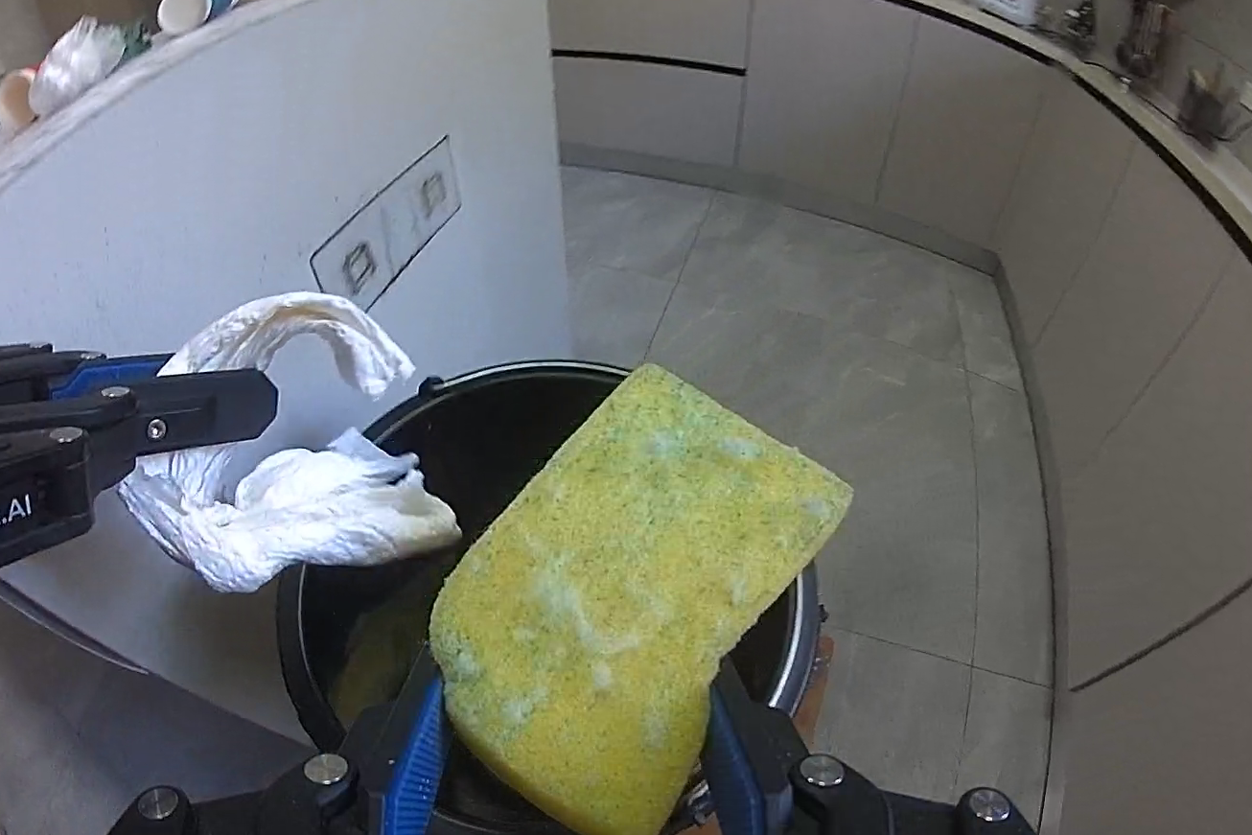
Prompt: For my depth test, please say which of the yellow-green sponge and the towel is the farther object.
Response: towel

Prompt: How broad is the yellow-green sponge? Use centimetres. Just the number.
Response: 5.5

